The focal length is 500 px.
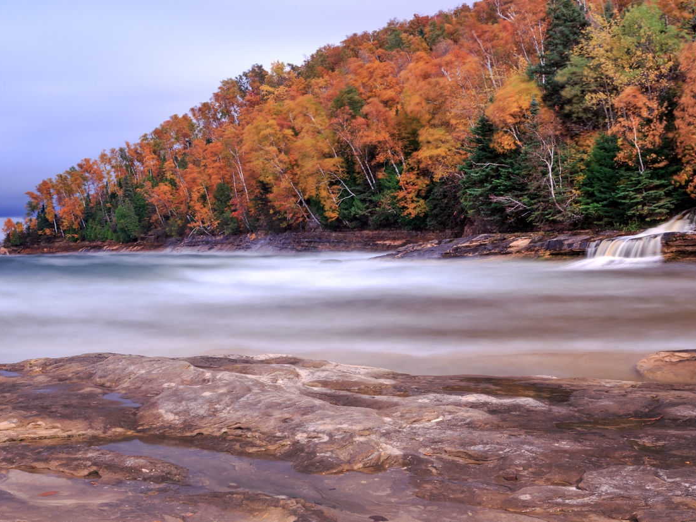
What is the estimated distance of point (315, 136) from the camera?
51050 millimetres

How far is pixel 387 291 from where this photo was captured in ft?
56.2

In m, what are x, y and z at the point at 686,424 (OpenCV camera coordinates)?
(2.35, 1.14, 3.49)

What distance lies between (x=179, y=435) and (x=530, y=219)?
91.3ft

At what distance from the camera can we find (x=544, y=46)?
47.5 m

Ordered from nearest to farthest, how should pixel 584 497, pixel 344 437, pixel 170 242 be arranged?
pixel 584 497 < pixel 344 437 < pixel 170 242

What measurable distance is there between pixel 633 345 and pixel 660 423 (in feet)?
16.8

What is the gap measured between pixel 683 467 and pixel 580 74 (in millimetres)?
31896

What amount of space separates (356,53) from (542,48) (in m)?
40.5

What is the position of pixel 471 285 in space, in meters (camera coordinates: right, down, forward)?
(4.30, 0.84, 17.46)

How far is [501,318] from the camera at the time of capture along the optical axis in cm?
1149

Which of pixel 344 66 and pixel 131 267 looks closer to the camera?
pixel 131 267

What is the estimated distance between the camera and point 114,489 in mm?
2567

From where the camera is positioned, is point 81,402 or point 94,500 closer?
point 94,500

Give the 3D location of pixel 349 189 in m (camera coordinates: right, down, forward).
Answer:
(0.11, -6.44, 45.56)

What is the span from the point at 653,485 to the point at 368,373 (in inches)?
136

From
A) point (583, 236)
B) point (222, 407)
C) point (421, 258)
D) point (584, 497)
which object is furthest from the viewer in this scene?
point (421, 258)

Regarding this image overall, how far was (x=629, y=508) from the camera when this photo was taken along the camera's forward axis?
225cm

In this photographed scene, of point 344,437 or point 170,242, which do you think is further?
point 170,242

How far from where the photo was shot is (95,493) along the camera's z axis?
8.26 feet

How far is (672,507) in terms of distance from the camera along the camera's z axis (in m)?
2.23

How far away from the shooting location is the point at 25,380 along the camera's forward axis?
5069 millimetres

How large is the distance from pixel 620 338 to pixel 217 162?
62402mm
